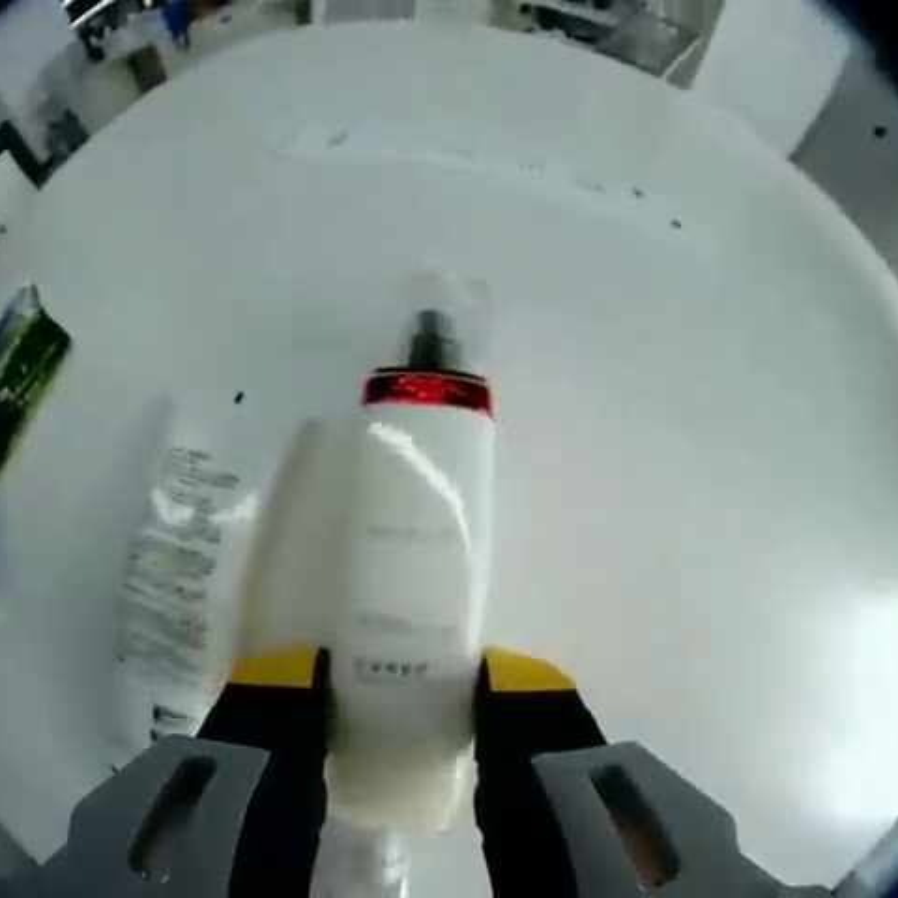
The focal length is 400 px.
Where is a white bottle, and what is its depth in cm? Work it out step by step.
Position in the image: (421, 494)
Endpoints: (346, 563), (486, 576)
Size in the image = sqrt((486 - 346)^2 + (576 - 563)^2) = 141 px
Physical size: about 3.4 cm
Distance from the camera = focal length * physical size / size in the image = 400 * 3.4 / 141 = 9.6 cm
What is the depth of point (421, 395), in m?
0.099
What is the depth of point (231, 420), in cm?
14.4
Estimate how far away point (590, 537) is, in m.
0.130
